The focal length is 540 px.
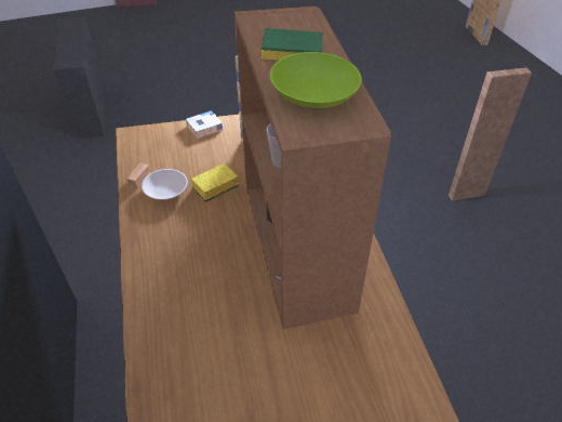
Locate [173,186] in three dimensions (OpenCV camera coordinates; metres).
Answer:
(-0.289, -0.066, 1.497)

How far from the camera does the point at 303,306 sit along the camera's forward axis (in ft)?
3.75

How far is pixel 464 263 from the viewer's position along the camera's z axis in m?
2.34

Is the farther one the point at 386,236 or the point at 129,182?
the point at 386,236

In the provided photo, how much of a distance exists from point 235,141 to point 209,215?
12.26 inches

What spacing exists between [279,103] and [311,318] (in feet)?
1.67

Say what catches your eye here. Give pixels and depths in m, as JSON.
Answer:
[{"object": "block", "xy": [138, 175], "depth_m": 1.486}, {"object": "sponge", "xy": [289, 42], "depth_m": 0.991}, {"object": "box", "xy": [204, 124], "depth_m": 1.649}, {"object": "bowl", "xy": [315, 79], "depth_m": 0.948}]

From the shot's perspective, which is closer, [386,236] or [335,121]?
[335,121]

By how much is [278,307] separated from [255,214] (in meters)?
0.29

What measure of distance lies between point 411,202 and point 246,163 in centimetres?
140.5

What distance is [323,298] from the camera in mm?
1136

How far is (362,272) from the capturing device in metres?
1.10

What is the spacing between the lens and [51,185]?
2686 mm

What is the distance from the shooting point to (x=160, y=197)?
4.813ft

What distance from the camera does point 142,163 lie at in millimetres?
1519

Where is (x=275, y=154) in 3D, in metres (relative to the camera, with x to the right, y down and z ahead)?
(-0.012, -0.119, 1.134)

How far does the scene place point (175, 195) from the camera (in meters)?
1.44

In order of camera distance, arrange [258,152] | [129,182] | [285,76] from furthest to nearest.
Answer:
1. [129,182]
2. [258,152]
3. [285,76]
